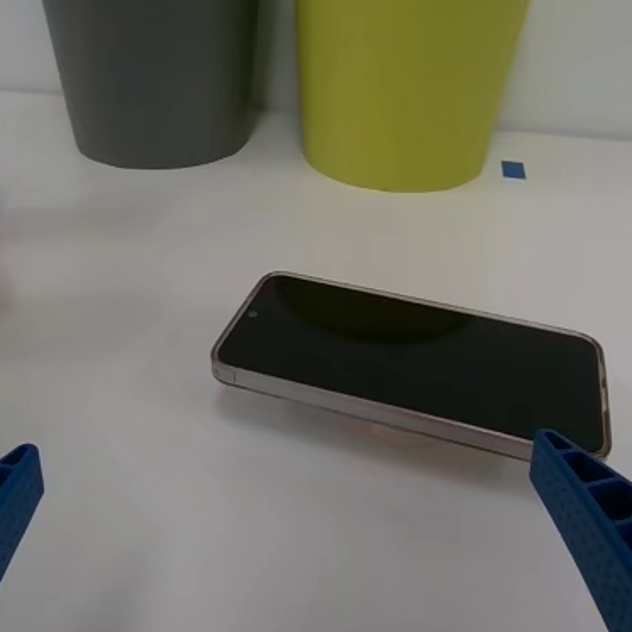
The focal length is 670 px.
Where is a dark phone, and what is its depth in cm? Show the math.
Location: (410, 360)
Endpoints: (226, 327), (609, 409)
Size in the image = sqrt((609 - 226)^2 + (409 - 327)^2) = 392 px
Physical size: about 16.4 cm
Depth = focal length * physical size / size in the image = 670 * 16.4 / 392 = 28.0 cm
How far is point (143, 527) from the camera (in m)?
0.254
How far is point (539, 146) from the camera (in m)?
0.624
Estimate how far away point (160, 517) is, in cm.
25.9
